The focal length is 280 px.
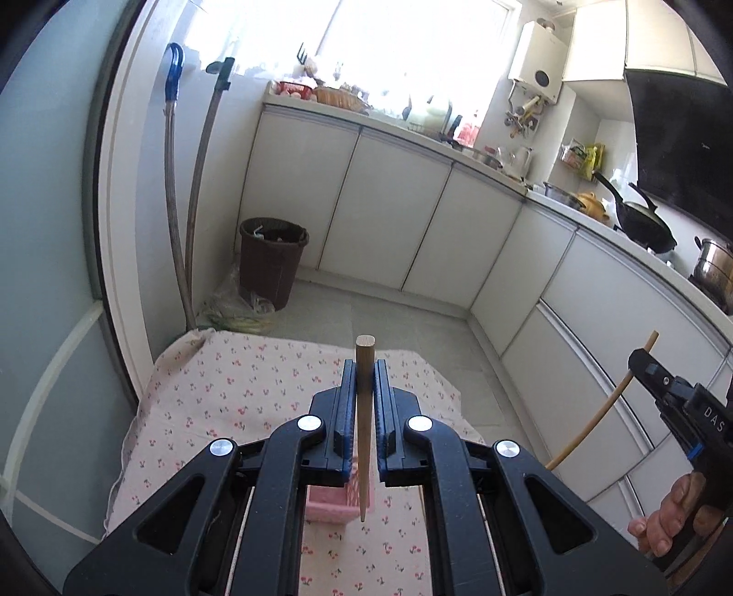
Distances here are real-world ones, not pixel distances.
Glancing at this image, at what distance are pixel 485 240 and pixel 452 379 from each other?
66.0 cm

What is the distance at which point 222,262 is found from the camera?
1030 mm

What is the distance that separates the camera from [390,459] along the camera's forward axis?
7.1 cm

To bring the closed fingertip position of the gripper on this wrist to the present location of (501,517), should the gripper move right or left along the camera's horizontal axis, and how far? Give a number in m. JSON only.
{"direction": "right", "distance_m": 0.036}

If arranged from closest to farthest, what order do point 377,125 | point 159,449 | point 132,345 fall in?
point 159,449, point 132,345, point 377,125

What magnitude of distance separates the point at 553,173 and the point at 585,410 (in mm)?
1319

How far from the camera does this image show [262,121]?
89.2 centimetres

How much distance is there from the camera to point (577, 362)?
2.348 feet

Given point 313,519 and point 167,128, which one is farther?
point 167,128

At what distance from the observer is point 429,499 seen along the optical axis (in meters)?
0.062

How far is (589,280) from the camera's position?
72.5cm

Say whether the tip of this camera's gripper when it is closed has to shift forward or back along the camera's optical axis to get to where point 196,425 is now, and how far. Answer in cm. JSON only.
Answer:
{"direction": "forward", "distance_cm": 21.0}

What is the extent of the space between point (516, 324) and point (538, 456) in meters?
0.556

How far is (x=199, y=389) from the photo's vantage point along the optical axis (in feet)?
1.297

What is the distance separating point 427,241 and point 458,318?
1.657 feet

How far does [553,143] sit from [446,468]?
1.888 m

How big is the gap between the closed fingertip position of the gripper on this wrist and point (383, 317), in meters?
1.152

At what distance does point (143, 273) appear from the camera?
467 mm

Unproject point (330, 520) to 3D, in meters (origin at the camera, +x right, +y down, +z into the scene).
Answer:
(-0.047, 0.283, 0.277)

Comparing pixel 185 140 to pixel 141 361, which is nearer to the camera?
pixel 141 361

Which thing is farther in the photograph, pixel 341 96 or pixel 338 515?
pixel 341 96

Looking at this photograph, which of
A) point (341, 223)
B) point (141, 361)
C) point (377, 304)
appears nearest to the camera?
point (141, 361)

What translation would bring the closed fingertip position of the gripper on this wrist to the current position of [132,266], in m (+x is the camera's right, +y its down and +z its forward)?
(-0.314, -0.079, 0.149)

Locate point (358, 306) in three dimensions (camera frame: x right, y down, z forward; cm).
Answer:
(-3.6, 3.1, 129.9)

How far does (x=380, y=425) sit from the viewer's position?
0.278ft

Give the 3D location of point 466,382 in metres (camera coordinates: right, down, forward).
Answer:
(0.402, 0.335, 1.061)

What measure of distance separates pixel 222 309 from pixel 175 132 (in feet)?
2.085
